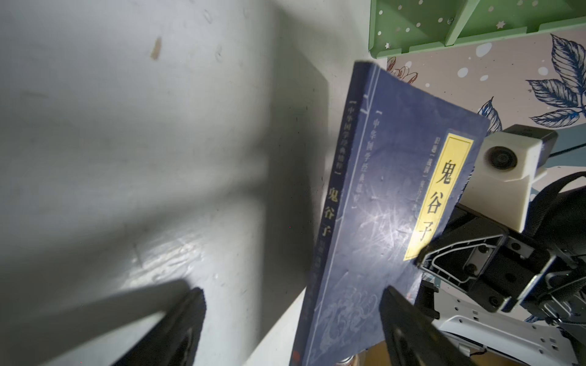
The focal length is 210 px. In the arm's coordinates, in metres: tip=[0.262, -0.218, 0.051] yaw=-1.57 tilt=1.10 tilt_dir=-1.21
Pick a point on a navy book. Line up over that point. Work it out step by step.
Navy book: pixel (410, 140)
Going straight down, the gripper lands at: (225, 272)
Error right in the picture ≈ 0.065 m
Error up in the picture ≈ 0.067 m
Picture right, in the arm's axes = (cos(yaw), sin(yaw)) = (cos(-1.57), sin(-1.57)) = (0.001, -1.000)
Picture up, in the arm's axes = (-sin(yaw), cos(yaw)) = (1.000, 0.001)
Move = error right × picture right + error up × picture up = 0.065 × (0.001, -1.000) + 0.067 × (1.000, 0.001) = (0.067, -0.065) m
Goal = tip + move = (0.262, -0.218) + (0.067, -0.065) = (0.329, -0.283) m
Length of the move = √(0.067² + (-0.065)²) = 0.093 m
Lined up before moving (within 0.02 m)? 0.093 ≥ 0.02, so no
